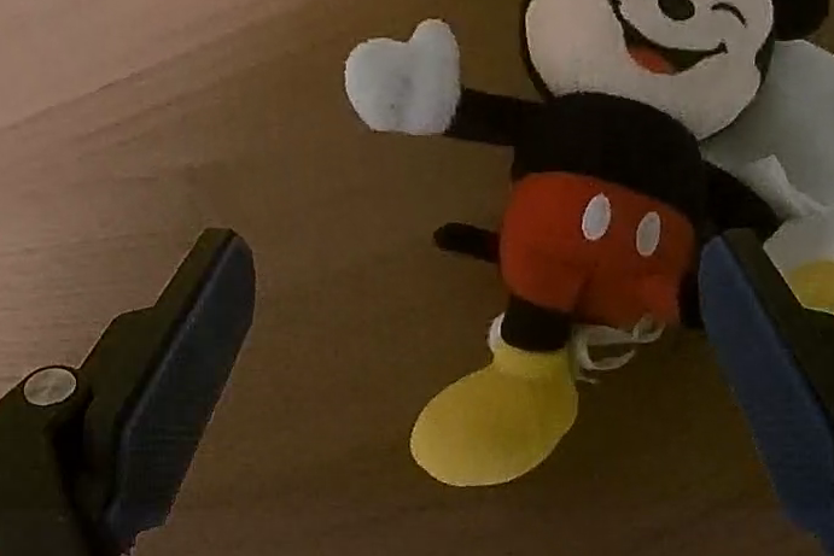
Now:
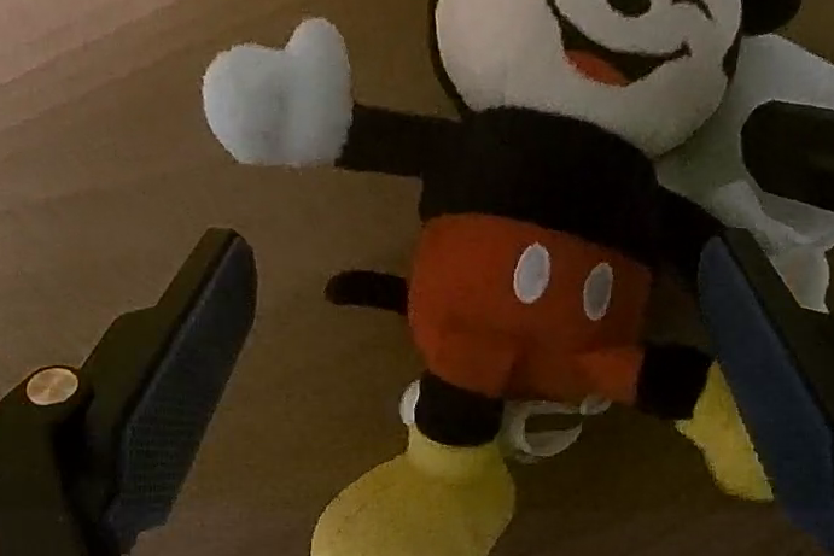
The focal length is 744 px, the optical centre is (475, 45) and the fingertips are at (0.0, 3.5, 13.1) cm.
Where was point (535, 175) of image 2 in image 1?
[602, 144]
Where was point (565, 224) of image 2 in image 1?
[624, 180]
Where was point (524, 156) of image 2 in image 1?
[594, 129]
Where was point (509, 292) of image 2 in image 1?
[578, 232]
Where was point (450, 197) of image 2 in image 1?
[535, 160]
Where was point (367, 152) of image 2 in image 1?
[471, 126]
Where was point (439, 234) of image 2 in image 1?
[526, 189]
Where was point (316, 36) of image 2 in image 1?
[433, 33]
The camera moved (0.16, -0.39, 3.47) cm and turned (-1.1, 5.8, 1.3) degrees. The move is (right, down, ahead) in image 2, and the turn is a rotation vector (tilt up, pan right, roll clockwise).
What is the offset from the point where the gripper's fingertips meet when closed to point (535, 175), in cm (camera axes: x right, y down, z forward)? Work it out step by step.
In image 1: (602, 144)
Lens distortion: small
With the camera's turn undone = (602, 144) rotated by (1.1, -5.8, -1.3) degrees = (527, 126)
Parallax in y = 126 − 175 = -49 px
Pixels from centre = 126 − 45 = 81 px
Depth = (focal length × move down − pixels from centre × move ahead) ÷ parallax = (744 × (-0.39) − 81 × 3.47) ÷ (-49) = (-290.16 − 281.07) ÷ (-49) = -571.23 ÷ (-49) = 11.7 cm
Right of the camera = (x − centre x) × depth ÷ focal length = (535 − 475) × 11.7 ÷ 744 = 0.9 cm
Down from the camera = (y − centre y) × depth ÷ focal length = (175 − 45) × 11.7 ÷ 744 = 2.0 cm
Offset = (right, down, depth) − fingertips = (0.9, 2.0, 11.7) − (0.0, 3.5, 13.1) = (0.9, -1.5, -1.4) cm
Between the fingers? maybe
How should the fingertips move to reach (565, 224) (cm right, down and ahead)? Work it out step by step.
In image 1: (624, 180)
Lens distortion: small
With the camera's turn undone = (624, 180) rotated by (1.1, -5.8, -1.3) degrees = (549, 161)
Parallax in y = 161 − 224 = -63 px
Pixels from centre = 161 − 45 = 116 px
Depth = (focal length × move down − pixels from centre × move ahead) ÷ parallax = (744 × (-0.39) − 116 × 3.47) ÷ (-63) = (-290.16 − 402.52) ÷ (-63) = -692.68 ÷ (-63) = 11.0 cm
Right of the camera = (x − centre x) × depth ÷ focal length = (565 − 475) × 11.0 ÷ 744 = 1.3 cm
Down from the camera = (y − centre y) × depth ÷ focal length = (224 − 45) × 11.0 ÷ 744 = 2.6 cm
Offset = (right, down, depth) − fingertips = (1.3, 2.6, 11.0) − (0.0, 3.5, 13.1) = (1.3, -0.9, -2.1) cm
Between the fingers? maybe
